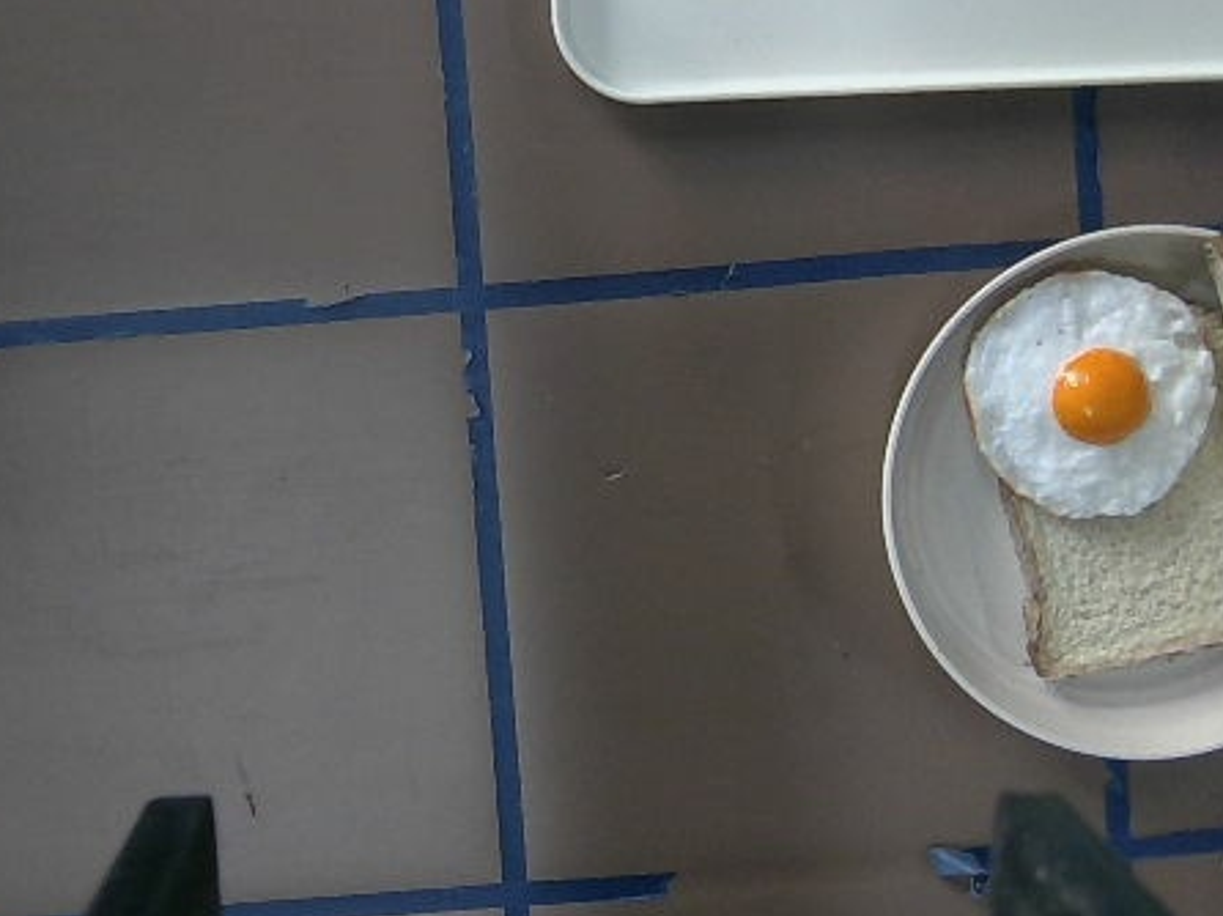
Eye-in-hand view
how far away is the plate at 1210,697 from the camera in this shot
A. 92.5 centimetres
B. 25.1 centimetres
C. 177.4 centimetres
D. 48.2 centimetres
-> D.
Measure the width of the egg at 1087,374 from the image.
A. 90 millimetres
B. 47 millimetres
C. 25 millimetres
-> A.
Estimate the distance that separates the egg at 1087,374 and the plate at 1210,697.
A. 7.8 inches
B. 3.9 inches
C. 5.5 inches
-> C.
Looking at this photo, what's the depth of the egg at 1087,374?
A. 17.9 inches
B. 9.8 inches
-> A.
